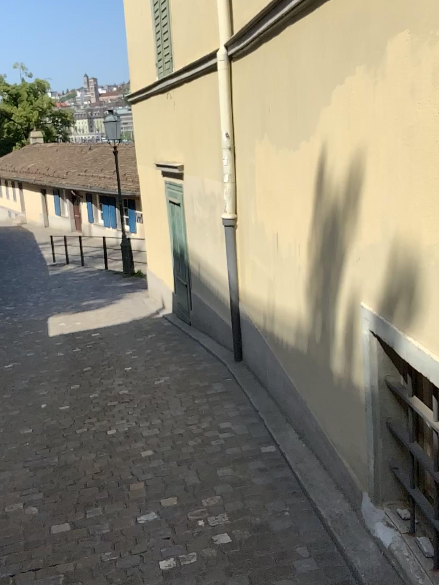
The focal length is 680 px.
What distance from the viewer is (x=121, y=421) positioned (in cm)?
498

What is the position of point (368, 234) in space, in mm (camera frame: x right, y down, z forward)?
(576, -222, 2597)

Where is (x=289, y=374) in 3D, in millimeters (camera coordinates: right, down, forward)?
(445, 518, 4331)

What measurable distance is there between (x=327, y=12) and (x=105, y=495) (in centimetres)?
269

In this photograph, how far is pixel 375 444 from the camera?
285 cm

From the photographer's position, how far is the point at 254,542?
2.99 m

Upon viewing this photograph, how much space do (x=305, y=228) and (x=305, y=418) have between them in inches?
49.3

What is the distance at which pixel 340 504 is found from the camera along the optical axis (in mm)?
3129

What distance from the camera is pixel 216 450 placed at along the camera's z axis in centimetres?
418

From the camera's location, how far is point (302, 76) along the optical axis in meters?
3.48

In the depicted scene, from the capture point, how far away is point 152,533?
3.22m

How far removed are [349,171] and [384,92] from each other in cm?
50

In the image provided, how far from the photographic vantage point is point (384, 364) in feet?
8.72

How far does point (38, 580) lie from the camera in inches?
116

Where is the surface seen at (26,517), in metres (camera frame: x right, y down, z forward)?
(-0.99, 1.15, 3.60)

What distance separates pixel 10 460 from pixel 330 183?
9.24 feet
